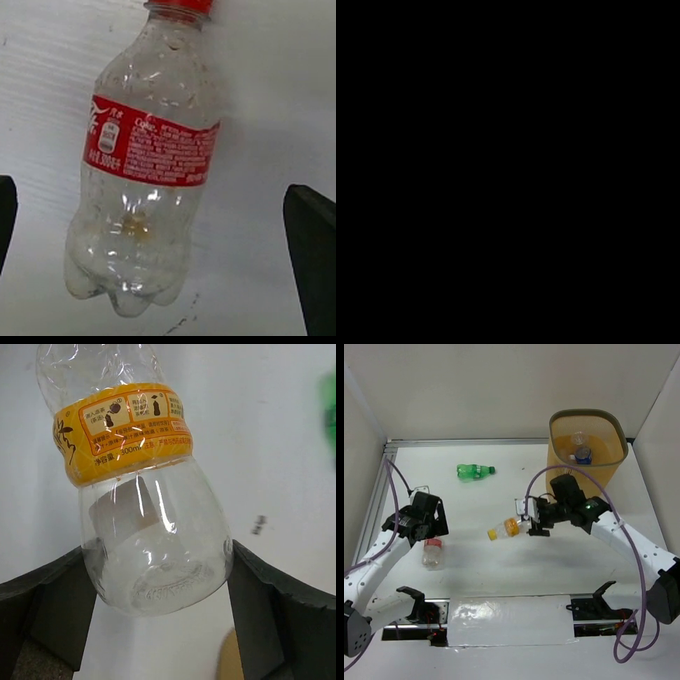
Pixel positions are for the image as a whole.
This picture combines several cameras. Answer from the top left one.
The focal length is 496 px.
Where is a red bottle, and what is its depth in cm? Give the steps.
Location: (146, 159)
Endpoints: (88, 130), (210, 153)
Apparent span = √((210 − 88)² + (153 − 130)²) = 124 px
Actual span ≈ 5.6 cm
Depth = focal length × actual span / apparent span = 496 × 5.6 / 124 = 22.4 cm
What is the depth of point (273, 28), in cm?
25.1
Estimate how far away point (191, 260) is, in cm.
28.4
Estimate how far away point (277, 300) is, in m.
0.286
